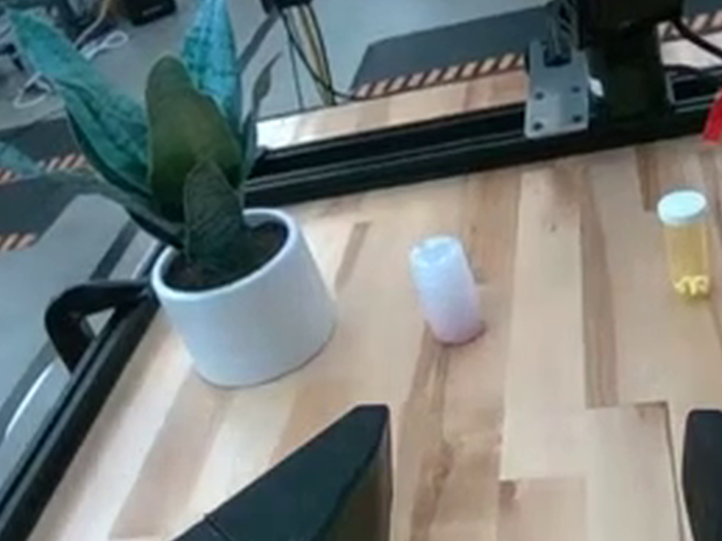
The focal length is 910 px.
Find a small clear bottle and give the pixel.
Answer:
(444, 291)

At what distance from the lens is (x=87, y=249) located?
271.9cm

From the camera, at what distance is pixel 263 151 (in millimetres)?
800

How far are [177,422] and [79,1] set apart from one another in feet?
13.388

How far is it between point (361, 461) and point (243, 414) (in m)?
0.476

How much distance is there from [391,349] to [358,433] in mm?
464

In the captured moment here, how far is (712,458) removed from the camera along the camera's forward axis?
3.62 inches

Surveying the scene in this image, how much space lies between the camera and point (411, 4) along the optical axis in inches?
135.44

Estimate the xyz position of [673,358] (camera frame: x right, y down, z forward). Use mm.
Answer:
(171, 48, 477)

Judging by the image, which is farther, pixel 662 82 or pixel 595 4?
pixel 662 82

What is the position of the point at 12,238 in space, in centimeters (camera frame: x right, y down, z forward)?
(-107.2, -9.8, 293.9)

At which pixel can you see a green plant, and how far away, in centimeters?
(243, 294), 54.3 centimeters

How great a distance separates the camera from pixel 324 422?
52.6 cm

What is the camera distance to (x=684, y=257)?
49.9cm

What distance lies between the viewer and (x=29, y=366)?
230.3cm

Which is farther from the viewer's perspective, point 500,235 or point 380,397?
point 500,235

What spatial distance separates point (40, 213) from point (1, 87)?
1.346m

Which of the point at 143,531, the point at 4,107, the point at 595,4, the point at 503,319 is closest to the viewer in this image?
the point at 143,531

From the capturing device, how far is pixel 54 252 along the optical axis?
9.066 ft
